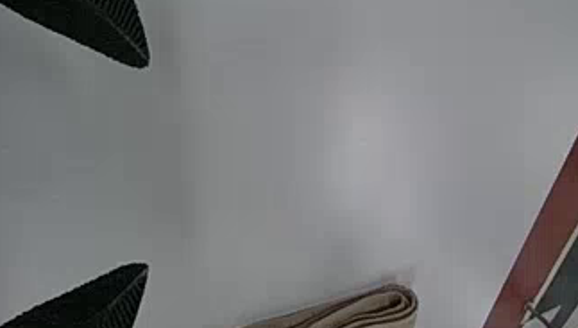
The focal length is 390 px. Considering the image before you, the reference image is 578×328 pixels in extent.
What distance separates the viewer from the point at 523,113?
0.388 metres

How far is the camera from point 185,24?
21.6cm

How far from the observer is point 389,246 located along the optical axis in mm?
405

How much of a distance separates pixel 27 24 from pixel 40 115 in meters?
0.047

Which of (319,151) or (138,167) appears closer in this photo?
(138,167)

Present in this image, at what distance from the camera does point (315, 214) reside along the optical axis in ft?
1.096

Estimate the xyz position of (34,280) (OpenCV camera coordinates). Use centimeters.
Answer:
(-16.5, 7.6, 25.6)

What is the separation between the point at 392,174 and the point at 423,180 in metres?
0.044

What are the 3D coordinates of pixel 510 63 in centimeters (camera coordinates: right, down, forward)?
(20.1, -9.1, 34.2)

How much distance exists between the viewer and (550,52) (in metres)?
0.358

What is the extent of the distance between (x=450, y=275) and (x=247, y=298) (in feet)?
0.942

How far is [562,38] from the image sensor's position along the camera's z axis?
13.95 inches

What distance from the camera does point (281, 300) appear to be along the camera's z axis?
0.375 metres

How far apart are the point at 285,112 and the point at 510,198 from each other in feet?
1.129

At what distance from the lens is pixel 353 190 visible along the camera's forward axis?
33.9 centimetres

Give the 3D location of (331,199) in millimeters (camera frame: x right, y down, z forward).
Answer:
(37, 31, 334)

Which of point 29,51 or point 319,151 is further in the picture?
point 319,151

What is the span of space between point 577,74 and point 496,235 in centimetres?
21.7

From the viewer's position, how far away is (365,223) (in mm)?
369

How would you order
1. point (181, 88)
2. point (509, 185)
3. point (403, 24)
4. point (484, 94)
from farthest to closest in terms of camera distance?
point (509, 185) → point (484, 94) → point (403, 24) → point (181, 88)

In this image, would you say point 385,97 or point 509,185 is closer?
point 385,97

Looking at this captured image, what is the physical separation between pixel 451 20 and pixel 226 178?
0.207 meters

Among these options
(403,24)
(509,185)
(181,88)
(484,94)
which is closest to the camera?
(181,88)
